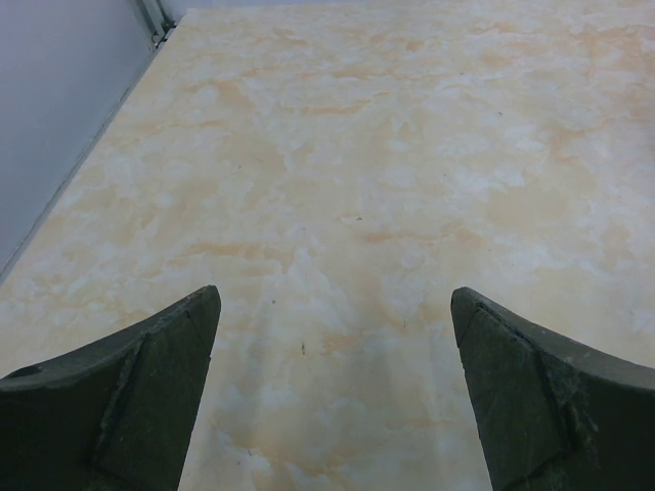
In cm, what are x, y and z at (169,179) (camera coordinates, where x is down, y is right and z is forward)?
(-5.0, -12.3, 30.0)

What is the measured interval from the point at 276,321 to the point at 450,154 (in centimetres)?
16.8

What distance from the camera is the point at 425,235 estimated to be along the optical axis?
246mm

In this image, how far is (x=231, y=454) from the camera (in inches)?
7.41

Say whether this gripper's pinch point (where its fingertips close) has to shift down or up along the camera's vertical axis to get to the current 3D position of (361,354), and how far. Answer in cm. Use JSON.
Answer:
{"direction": "down", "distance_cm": 3.7}

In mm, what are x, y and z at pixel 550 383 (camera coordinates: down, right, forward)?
(28, 44, 81)

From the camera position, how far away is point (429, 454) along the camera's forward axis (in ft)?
0.588

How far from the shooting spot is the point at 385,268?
0.776ft

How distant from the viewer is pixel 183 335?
0.117 m

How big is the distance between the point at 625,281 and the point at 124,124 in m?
0.387

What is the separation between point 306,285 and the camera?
0.774 feet

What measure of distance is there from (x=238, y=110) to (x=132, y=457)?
0.988ft

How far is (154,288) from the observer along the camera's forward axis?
247 millimetres

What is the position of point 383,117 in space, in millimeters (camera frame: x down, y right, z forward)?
(-101, 40, 313)

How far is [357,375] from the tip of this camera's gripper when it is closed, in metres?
0.072

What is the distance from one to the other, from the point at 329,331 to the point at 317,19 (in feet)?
1.121

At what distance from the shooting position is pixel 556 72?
0.322 meters

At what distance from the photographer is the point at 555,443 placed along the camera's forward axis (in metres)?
0.079

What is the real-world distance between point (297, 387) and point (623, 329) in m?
0.168

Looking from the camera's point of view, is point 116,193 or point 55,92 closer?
point 116,193

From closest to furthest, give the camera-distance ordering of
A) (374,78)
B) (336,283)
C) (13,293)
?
(336,283)
(13,293)
(374,78)

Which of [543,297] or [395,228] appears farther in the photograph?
[395,228]

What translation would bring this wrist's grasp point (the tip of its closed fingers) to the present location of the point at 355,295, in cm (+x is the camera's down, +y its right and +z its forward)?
(0.9, 1.2, 8.0)

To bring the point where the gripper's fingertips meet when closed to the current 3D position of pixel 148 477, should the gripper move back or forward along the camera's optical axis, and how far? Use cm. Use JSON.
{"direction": "back", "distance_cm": 5.4}

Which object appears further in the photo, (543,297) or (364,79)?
(364,79)

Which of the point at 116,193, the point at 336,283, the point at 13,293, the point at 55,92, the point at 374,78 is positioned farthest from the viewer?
the point at 55,92

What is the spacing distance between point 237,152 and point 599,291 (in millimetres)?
256
